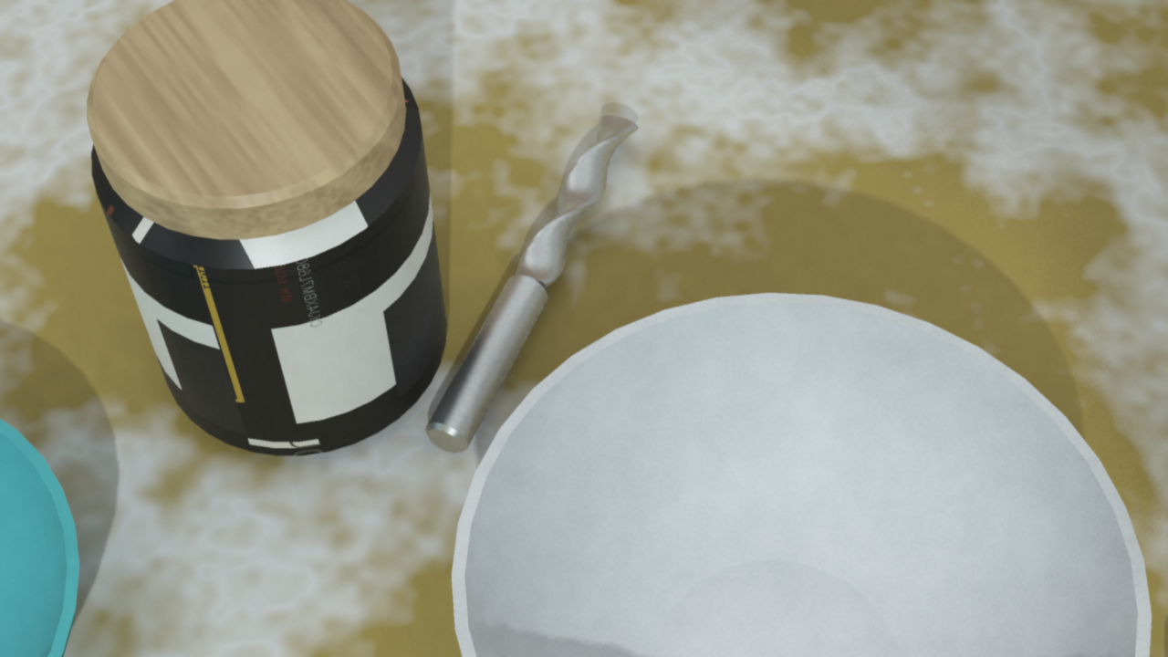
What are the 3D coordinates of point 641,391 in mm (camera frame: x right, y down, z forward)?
(15, 16, 435)

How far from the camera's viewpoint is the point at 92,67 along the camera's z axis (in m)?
0.56

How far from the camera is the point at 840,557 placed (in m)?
0.45

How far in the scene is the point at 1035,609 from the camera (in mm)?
413

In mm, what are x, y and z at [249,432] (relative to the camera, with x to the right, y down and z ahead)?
(-90, 28, 457)

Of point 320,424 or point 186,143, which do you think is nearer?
point 186,143

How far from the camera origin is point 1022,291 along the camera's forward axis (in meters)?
0.50

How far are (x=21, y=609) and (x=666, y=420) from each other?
0.17 meters

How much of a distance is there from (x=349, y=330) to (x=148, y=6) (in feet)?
0.68

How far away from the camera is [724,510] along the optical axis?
450mm

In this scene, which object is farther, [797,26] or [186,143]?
[797,26]

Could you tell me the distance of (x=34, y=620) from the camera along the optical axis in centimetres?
42.8

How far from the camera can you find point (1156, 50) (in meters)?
0.56

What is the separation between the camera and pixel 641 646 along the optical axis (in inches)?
16.97

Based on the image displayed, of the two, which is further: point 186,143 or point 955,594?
point 955,594

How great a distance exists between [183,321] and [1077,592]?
8.91 inches

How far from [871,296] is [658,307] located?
2.49 inches

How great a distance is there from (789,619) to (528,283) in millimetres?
124

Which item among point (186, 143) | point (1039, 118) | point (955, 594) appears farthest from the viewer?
point (1039, 118)

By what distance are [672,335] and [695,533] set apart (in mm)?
56

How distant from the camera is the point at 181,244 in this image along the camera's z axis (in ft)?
1.31

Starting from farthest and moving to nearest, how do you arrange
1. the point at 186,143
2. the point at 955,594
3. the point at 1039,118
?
the point at 1039,118, the point at 955,594, the point at 186,143

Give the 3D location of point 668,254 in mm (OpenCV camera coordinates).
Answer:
(25, -22, 513)
